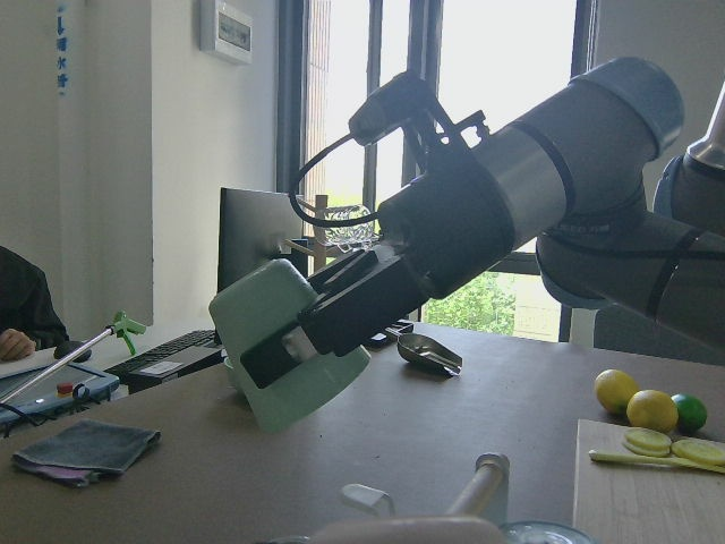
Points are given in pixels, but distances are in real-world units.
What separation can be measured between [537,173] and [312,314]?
0.514 ft

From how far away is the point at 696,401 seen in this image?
0.803 meters

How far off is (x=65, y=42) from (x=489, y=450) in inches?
88.47

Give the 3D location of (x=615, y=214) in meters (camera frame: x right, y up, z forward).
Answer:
(0.162, 0.039, 0.338)

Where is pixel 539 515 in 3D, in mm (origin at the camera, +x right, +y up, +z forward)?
(188, -255, 560)

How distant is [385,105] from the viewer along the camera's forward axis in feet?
1.031

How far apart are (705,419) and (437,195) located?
72.3 centimetres

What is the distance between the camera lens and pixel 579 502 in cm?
58.0

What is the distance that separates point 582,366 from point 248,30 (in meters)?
2.196

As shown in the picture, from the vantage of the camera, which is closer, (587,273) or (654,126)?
(654,126)

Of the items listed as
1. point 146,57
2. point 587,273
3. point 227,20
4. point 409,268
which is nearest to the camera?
point 409,268

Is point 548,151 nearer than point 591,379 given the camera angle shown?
Yes

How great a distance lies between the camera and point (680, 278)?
32.2 cm

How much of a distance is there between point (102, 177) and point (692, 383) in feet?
7.222

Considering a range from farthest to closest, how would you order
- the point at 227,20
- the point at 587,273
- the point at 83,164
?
the point at 227,20, the point at 83,164, the point at 587,273

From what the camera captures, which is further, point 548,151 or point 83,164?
point 83,164

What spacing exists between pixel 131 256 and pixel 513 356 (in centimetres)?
170.3

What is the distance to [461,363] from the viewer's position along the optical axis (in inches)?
41.61

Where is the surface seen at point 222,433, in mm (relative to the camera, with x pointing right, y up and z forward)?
(-195, -220, 732)

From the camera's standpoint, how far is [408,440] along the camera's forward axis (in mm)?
730

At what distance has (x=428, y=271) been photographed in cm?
31.2

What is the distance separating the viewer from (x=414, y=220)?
0.311 m

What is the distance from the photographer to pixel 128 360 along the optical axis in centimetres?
127.6
